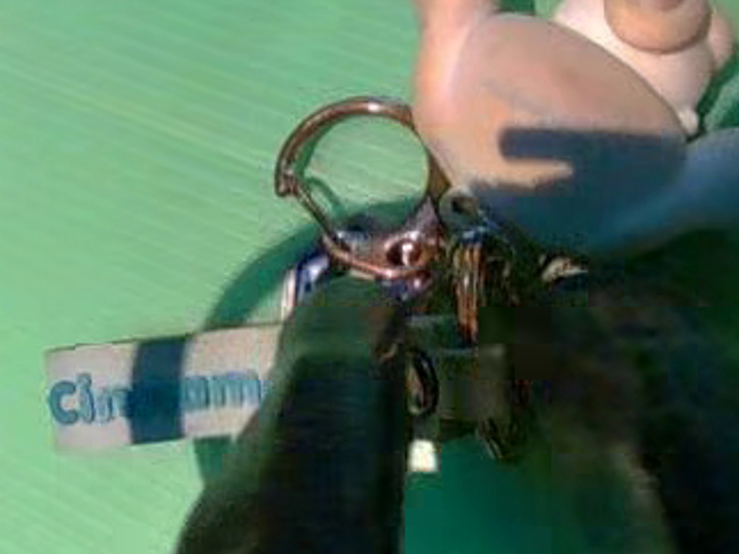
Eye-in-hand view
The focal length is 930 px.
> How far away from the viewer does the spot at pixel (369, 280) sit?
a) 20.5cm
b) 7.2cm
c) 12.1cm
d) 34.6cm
c)
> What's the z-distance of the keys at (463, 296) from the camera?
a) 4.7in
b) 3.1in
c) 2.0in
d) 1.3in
a)
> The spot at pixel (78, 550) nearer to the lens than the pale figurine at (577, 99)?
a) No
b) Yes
a)
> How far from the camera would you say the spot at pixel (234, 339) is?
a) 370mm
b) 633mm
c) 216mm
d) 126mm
d)
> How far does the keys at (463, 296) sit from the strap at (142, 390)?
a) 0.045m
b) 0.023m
a)
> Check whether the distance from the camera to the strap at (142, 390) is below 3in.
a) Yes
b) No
b)
